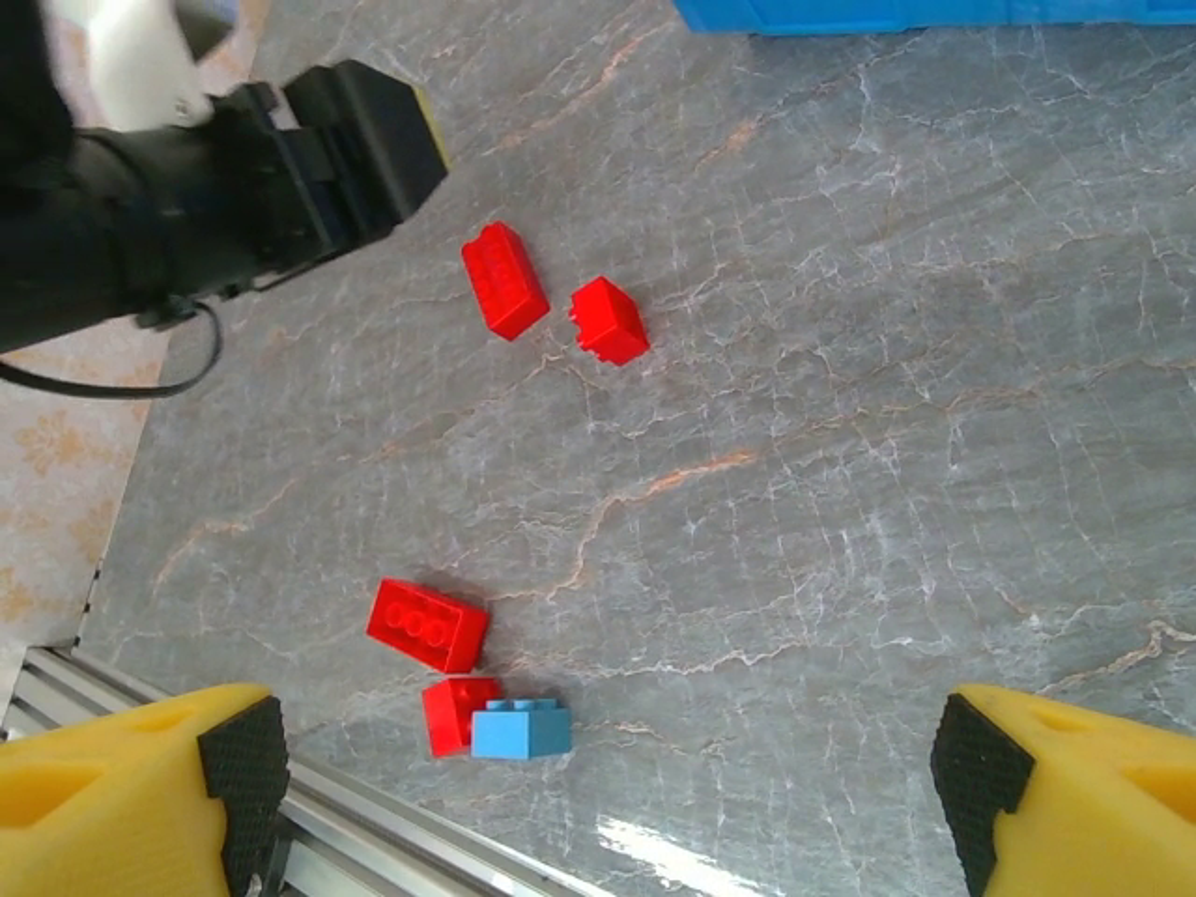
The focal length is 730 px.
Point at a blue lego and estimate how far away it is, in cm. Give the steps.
Location: (522, 727)
Opposite edges: (473, 729), (570, 729)
Size in pixels = 570 - 473 = 97 px
Physical size ≈ 4.3 cm
Distance from the camera = focal length × physical size / size in pixels = 730 × 4.3 / 97 = 32.4 cm
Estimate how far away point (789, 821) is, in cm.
27.5
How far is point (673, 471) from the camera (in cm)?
34.0
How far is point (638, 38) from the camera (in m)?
0.43
